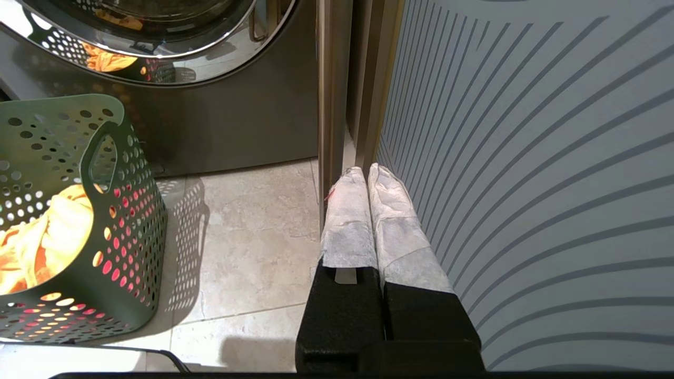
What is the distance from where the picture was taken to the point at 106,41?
0.588m

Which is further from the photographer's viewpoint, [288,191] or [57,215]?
[288,191]

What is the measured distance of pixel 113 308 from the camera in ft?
1.799

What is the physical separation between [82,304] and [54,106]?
0.385 metres

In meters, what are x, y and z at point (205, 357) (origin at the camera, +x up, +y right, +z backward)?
(-0.318, -0.254, -0.649)

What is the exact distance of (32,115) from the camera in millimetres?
629

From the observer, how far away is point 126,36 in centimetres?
59.5

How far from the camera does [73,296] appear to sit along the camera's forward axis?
18.30 inches

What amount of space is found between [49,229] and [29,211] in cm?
12.2

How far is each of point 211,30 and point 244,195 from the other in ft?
1.325

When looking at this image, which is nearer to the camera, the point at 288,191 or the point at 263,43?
the point at 263,43

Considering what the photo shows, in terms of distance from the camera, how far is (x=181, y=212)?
0.845 metres

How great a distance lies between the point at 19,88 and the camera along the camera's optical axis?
651 millimetres

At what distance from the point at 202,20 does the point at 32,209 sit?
51.9 centimetres

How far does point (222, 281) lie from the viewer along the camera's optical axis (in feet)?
2.435

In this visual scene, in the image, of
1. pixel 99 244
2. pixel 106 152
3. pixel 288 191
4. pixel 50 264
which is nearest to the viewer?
pixel 99 244

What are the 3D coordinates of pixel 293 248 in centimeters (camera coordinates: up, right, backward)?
(-13.3, -10.3, -79.8)

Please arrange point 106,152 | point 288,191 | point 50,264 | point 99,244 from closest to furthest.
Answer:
point 99,244
point 50,264
point 106,152
point 288,191

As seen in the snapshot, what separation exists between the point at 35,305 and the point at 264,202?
19.47 inches

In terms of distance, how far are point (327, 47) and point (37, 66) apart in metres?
0.669

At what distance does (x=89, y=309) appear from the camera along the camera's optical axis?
508 mm

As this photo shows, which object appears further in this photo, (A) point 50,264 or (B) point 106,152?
(B) point 106,152

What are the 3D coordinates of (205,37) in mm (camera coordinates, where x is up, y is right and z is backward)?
(285, -244, -624)
